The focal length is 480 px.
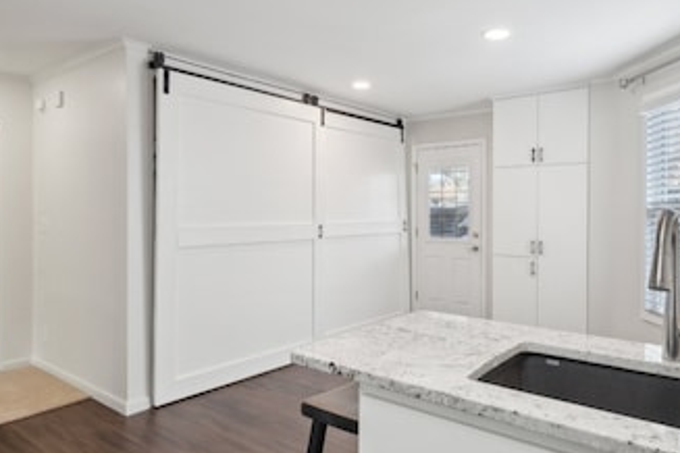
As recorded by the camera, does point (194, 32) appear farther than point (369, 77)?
No

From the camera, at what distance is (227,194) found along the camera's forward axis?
378 centimetres

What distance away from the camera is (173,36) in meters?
3.16

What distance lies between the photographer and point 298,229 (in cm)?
435

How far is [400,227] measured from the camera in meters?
5.55

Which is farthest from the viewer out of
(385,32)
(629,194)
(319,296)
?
(319,296)

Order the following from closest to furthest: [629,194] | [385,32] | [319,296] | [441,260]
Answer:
[385,32] → [629,194] → [319,296] → [441,260]

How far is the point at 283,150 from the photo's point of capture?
165 inches

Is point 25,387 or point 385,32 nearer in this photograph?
point 385,32

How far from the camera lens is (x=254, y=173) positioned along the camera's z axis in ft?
13.0

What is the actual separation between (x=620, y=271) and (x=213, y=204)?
3.26 m

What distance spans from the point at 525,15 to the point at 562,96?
1.73 m

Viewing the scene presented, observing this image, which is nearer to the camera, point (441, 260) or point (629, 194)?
point (629, 194)

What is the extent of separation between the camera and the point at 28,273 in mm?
4216

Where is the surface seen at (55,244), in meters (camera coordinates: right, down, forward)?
(-2.20, 0.13, 3.95)

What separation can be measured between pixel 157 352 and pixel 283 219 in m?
1.47

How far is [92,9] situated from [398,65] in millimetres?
2034

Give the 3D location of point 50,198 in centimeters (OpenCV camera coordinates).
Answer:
(-225, -23, 398)

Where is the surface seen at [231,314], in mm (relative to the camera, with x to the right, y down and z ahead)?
(-811, 683, 3815)

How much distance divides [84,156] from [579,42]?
3548mm

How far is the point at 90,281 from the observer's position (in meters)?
3.58

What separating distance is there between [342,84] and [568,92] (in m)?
2.01

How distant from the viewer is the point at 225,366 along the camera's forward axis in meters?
3.76
